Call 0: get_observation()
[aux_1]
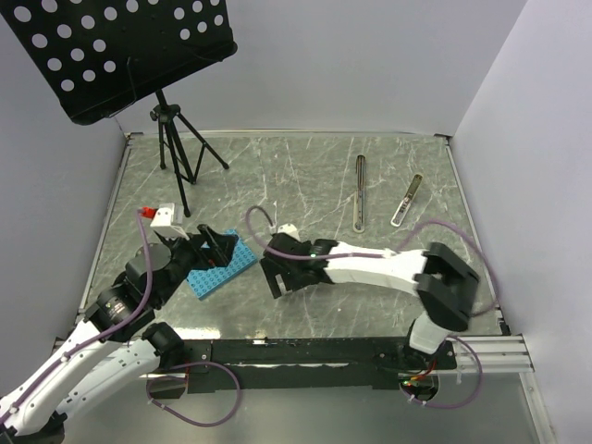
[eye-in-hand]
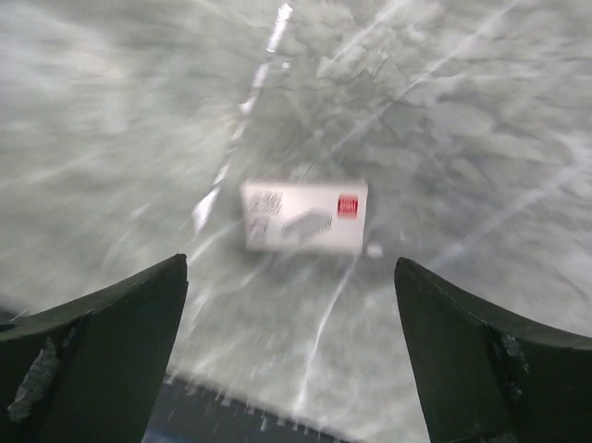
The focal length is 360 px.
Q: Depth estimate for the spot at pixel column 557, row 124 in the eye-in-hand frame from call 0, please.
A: 153 mm
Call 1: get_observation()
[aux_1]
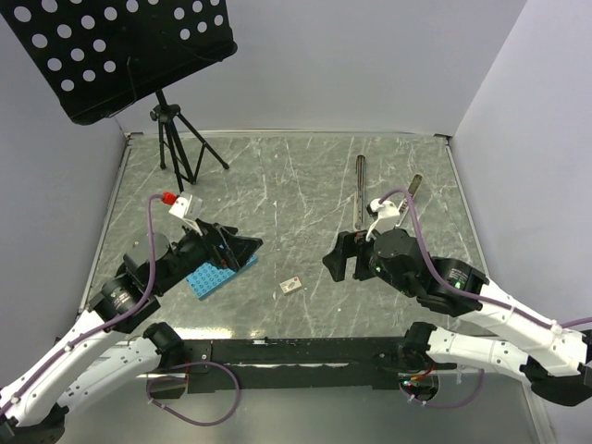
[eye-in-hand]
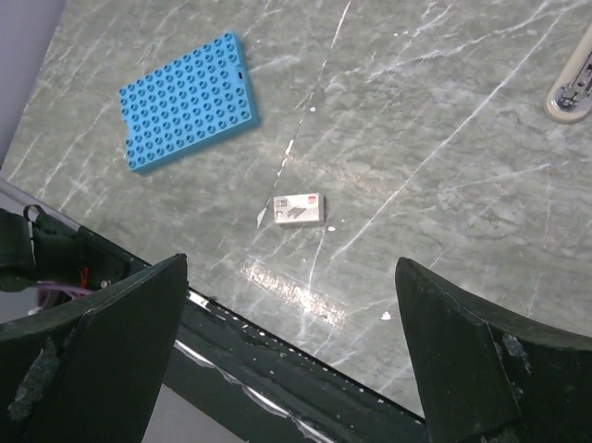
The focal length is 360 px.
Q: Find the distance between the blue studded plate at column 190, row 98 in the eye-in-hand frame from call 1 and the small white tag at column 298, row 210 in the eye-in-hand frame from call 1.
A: 212 mm
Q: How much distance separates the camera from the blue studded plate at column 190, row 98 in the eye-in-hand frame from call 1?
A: 464 mm
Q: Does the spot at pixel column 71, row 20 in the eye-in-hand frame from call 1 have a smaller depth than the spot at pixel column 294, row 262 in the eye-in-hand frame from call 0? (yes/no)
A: no
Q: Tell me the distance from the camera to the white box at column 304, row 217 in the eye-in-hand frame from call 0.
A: 161 mm
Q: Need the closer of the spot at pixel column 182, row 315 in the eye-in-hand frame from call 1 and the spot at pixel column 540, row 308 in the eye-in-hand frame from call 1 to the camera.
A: the spot at pixel column 540, row 308 in the eye-in-hand frame from call 1
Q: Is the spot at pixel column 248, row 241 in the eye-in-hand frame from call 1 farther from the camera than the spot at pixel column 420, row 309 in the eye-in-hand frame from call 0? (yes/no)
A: yes
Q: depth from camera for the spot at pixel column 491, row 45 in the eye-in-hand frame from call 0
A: 143 mm
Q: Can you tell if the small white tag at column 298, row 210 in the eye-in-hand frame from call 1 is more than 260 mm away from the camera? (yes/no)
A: yes
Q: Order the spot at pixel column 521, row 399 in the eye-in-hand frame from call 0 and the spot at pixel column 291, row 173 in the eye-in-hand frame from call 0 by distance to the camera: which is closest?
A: the spot at pixel column 521, row 399 in the eye-in-hand frame from call 0
